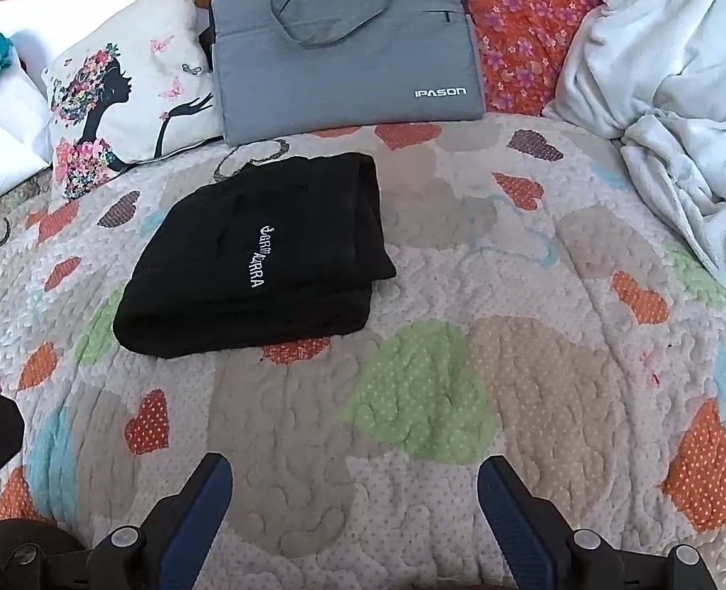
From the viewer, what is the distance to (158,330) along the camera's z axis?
9.15 inches

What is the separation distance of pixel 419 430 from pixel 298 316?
0.102 meters

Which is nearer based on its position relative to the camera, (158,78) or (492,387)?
(492,387)

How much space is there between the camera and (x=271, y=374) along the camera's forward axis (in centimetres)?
23.1

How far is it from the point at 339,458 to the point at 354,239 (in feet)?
0.462

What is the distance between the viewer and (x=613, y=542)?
5.66 inches

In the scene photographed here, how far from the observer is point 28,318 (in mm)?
330

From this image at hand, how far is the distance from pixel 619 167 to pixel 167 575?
1.832 feet

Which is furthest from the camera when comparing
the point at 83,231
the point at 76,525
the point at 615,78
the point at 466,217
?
the point at 83,231

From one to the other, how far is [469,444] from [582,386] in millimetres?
84

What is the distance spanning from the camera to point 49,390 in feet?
0.813

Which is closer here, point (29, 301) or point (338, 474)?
point (338, 474)

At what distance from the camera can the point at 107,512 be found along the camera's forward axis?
178 millimetres

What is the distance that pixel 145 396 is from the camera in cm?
22.9

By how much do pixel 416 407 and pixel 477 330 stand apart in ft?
0.219

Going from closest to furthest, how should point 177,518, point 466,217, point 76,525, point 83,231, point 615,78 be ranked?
1. point 177,518
2. point 76,525
3. point 466,217
4. point 615,78
5. point 83,231

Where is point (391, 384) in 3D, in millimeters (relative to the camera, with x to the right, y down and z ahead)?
(17, 51, 217)

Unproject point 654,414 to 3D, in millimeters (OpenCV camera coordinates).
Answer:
(182, 65, 180)

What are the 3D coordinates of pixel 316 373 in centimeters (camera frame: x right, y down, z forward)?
(-2.8, 4.7, 22.8)

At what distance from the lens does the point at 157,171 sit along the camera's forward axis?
0.522 meters

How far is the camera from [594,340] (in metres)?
0.227

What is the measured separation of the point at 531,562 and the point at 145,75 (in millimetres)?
691

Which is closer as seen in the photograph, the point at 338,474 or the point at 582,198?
the point at 338,474
